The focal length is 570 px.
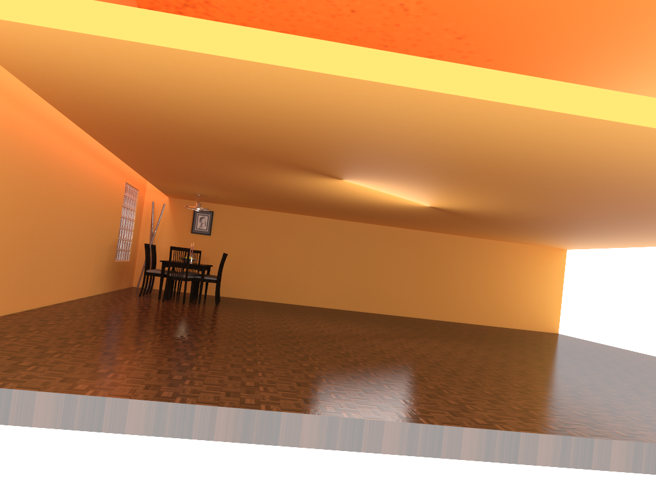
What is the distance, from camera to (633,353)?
8873 mm

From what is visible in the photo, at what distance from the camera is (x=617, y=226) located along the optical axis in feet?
23.8

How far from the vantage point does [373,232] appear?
436 inches

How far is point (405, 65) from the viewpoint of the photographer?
2.95 meters

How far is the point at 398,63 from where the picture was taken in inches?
116

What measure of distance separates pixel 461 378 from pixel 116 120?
11.3ft

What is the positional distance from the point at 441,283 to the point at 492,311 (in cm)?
119

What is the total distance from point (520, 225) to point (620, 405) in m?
4.51

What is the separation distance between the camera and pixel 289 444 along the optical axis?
111 inches

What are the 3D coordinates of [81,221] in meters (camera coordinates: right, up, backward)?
(-2.96, 0.30, -6.83)

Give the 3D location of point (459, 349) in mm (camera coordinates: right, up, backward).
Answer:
(1511, -1187, -6520)

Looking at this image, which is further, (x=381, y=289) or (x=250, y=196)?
(x=381, y=289)

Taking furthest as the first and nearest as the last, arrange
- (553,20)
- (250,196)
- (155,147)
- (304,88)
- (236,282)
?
1. (236,282)
2. (250,196)
3. (553,20)
4. (155,147)
5. (304,88)

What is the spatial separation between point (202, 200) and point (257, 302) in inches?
82.6

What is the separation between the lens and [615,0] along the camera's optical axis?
21.4ft

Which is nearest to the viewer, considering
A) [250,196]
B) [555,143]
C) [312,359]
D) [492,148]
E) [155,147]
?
[555,143]

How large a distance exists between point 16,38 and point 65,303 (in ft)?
13.6

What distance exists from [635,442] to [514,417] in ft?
2.05

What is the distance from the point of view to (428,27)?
7807 mm

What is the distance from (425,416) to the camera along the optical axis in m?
3.09

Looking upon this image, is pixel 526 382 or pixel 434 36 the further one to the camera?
pixel 434 36

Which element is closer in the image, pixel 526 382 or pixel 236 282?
pixel 526 382

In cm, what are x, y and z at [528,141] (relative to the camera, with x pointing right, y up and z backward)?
(131, 68, -373)
